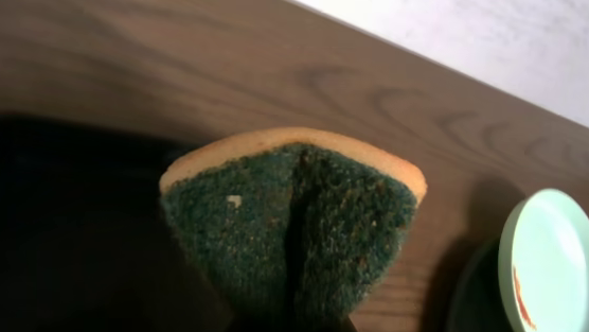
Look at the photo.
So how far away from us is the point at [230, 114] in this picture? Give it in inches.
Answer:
11.9 inches
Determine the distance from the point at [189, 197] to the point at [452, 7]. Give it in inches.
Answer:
15.8 inches
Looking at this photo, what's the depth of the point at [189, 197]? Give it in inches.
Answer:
2.6 inches
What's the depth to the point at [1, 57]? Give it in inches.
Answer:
9.0 inches
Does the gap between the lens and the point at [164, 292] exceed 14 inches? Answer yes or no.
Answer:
No
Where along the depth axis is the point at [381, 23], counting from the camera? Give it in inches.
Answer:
15.2 inches
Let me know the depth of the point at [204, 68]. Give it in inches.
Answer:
12.2 inches
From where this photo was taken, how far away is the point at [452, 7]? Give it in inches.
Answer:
14.7 inches
